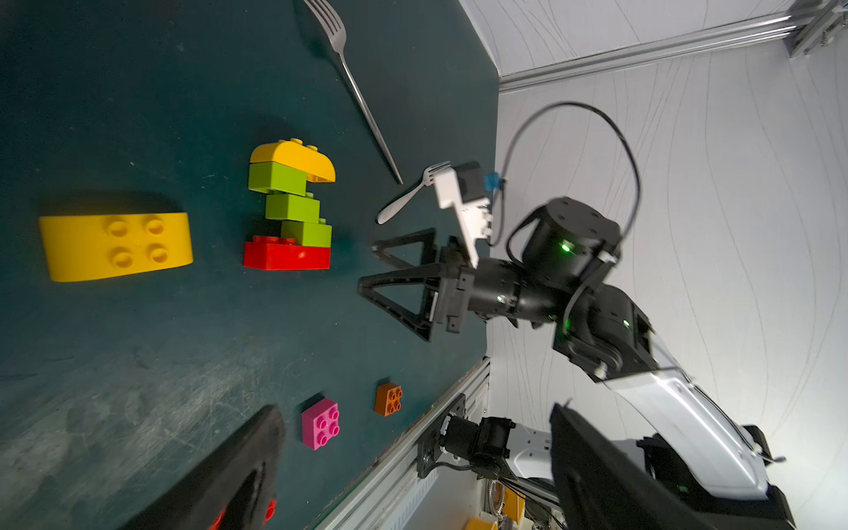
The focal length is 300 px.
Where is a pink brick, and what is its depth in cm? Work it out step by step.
Position in the image: (319, 420)
Opposite edges: (302, 424), (338, 423)
Apparent size = √((338 - 302)² + (424 - 423)²) = 36 px
True size ≈ 3.6 cm
Depth = focal length · true size / apparent size = 300 · 3.6 / 36 = 30.0 cm
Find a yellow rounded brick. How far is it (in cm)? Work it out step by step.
Position in the image: (95, 247)
Opposite edges: (115, 215), (117, 275)
Apparent size = √((117 - 115)² + (275 - 215)²) = 60 px
True size ≈ 3.1 cm
Depth = focal length · true size / apparent size = 300 · 3.1 / 60 = 15.5 cm
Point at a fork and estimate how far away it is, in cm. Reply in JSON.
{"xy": [328, 19], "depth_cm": 28.2}
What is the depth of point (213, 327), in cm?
22.6
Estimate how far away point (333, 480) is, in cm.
34.8
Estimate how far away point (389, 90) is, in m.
0.393
